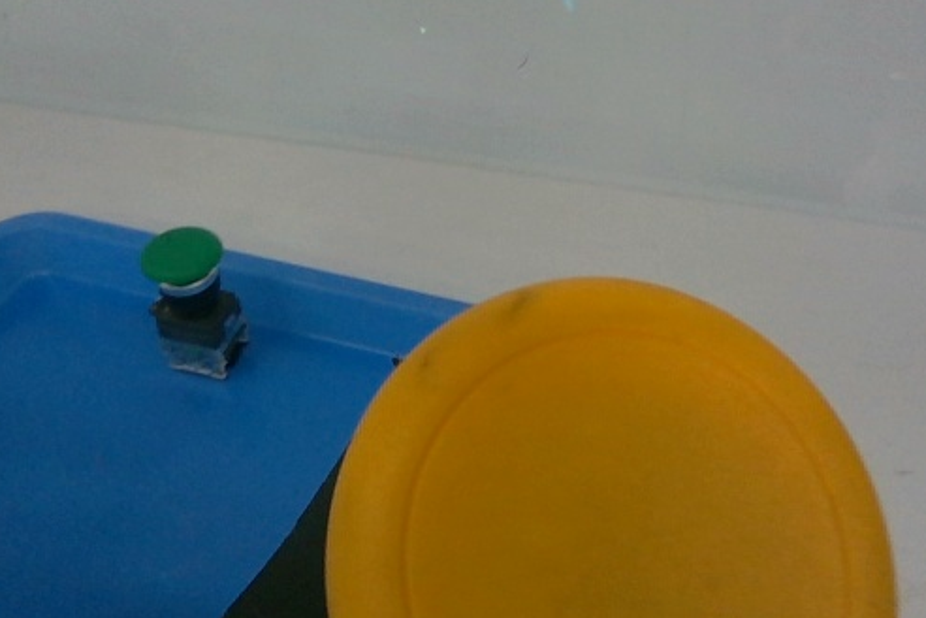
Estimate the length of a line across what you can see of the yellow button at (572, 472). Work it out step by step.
Physical size ≈ 4.7 cm
Opposite edges: (341, 472), (864, 472)
Size in the image = 864 - 341 = 523 px
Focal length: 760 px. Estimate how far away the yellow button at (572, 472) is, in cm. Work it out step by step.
Depth = focal length * physical size / size in the image = 760 * 4.7 / 523 = 6.8 cm
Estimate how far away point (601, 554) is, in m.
0.06
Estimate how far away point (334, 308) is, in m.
0.40
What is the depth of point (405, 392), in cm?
7.1
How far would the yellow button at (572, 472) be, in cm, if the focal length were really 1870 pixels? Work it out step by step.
Depth = focal length * physical size / size in the image = 1870 * 4.7 / 523 = 16.8 cm
